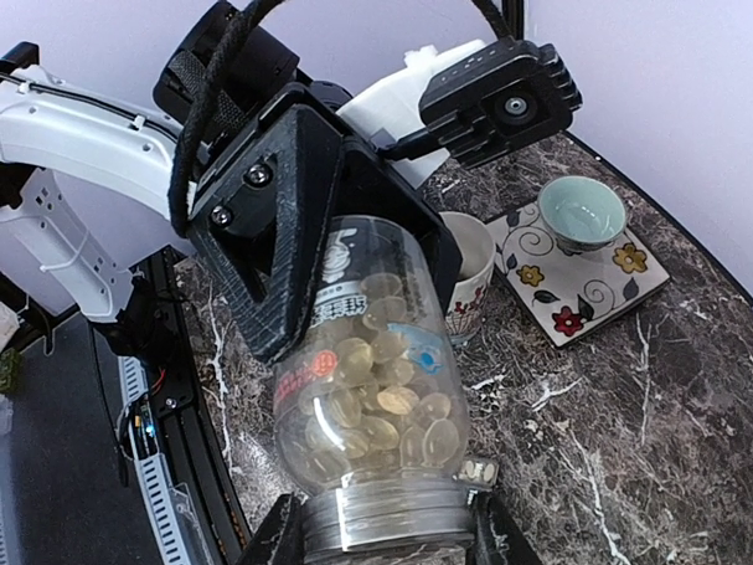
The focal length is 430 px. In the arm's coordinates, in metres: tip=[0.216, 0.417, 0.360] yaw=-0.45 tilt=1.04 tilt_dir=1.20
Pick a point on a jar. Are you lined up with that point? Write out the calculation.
Jar: at (370, 402)
Spot straight below the gripper: (386, 514)
Error right in the picture ≈ 0.000 m
Error up in the picture ≈ 0.022 m
Picture right, in the arm's axes = (cos(yaw), sin(yaw)) = (cos(-0.45), sin(-0.45)) = (0.900, -0.435)
Picture up, in the arm's axes = (-sin(yaw), cos(yaw)) = (0.435, 0.900)
Move = error right · picture right + error up · picture up = 0.000 · (0.900, -0.435) + 0.022 · (0.435, 0.900) = (0.010, 0.020) m
New position = tip + move = (0.216, 0.417) + (0.010, 0.020) = (0.226, 0.437) m
Distance to move = √(0.010² + 0.020²) = 0.022 m
Lined up (within 0.02 m)? 0.022 ≥ 0.02, so no
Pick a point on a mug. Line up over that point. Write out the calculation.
Mug: at (473, 236)
Spot straight below the gripper: (386, 514)
Error right in the picture ≈ 0.059 m
Error up in the picture ≈ 0.281 m
Picture right, in the arm's axes = (cos(yaw), sin(yaw)) = (cos(-0.45), sin(-0.45)) = (0.900, -0.435)
Picture up, in the arm's axes = (-sin(yaw), cos(yaw)) = (0.435, 0.900)
Move = error right · picture right + error up · picture up = 0.059 · (0.900, -0.435) + 0.281 · (0.435, 0.900) = (0.175, 0.227) m
New position = tip + move = (0.216, 0.417) + (0.175, 0.227) = (0.391, 0.644) m
Distance to move = √(0.175² + 0.227²) = 0.287 m
Lined up already (within 0.02 m)? 0.287 ≥ 0.02, so no
